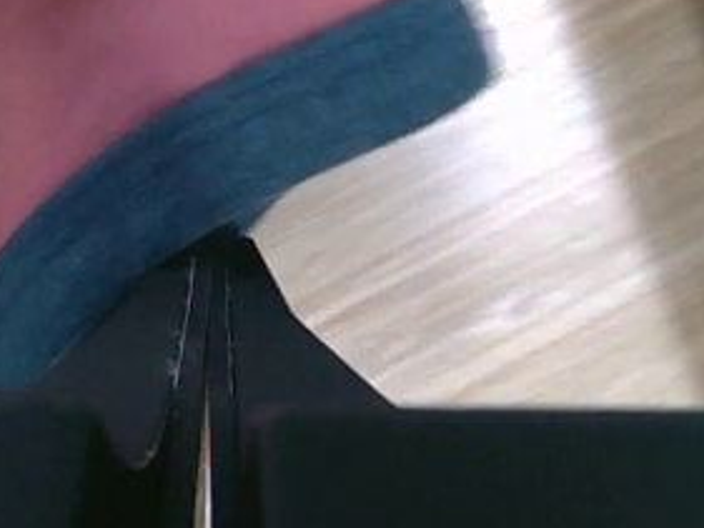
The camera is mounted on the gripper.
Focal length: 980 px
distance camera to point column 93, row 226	14.7 cm.
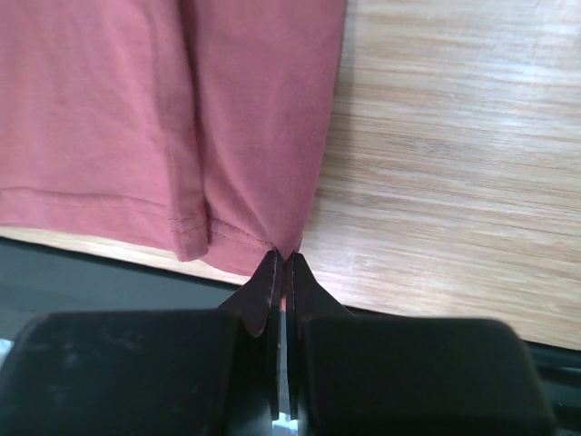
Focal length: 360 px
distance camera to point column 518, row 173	13.6 cm.
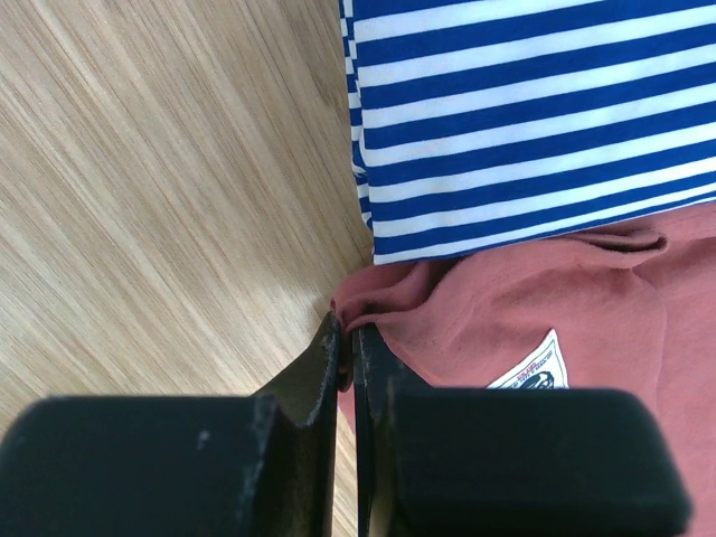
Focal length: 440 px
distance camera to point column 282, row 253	15.0 cm.
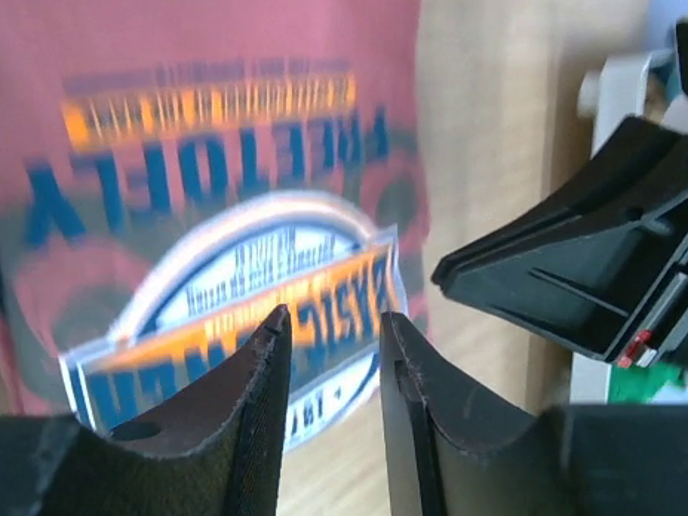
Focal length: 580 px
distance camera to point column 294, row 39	23.7 cm.
